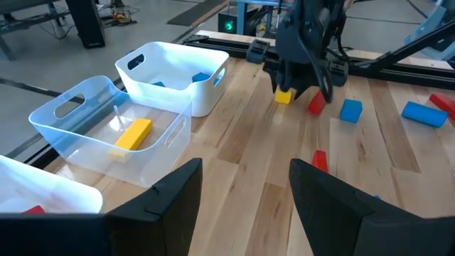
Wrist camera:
> If the robot moves its gripper to the left, does the gripper head away from the small blue block near x=351, y=109?
a) Yes b) No
a
> Does the red block near x=320, y=157 fall outside a 0.6 metres radius around the gripper's fingertips?
a) Yes b) No
b
> In the image, should the red block near x=320, y=157 move up or down to reach the small blue block near x=351, y=109?
a) down b) up
b
